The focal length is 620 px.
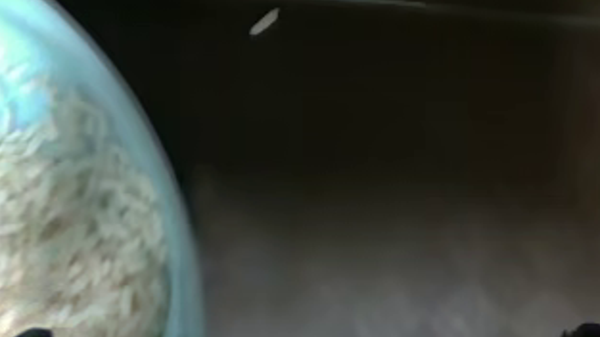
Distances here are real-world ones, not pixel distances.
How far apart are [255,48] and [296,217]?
0.036 metres

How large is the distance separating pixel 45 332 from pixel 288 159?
0.186 ft

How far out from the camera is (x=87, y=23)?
0.413ft

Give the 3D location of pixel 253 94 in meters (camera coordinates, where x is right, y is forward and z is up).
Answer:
(-0.009, 0.127, 0.015)

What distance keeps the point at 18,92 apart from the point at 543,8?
0.105m

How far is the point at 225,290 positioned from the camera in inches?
5.18

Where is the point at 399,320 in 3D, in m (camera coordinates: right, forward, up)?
(0.021, 0.133, -0.032)

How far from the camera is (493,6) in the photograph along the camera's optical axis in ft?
0.414

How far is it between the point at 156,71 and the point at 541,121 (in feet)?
0.264

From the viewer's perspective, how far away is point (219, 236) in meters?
0.130

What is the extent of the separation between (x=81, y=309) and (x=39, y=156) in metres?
0.030

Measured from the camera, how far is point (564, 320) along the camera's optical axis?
134 mm

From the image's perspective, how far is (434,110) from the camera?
0.422 ft

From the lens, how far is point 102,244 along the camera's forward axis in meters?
0.119

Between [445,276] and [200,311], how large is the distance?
51 millimetres

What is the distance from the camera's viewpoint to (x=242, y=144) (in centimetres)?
12.9

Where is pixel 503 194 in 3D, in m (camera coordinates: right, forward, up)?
(0.043, 0.131, -0.005)

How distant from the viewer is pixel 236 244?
13.1cm
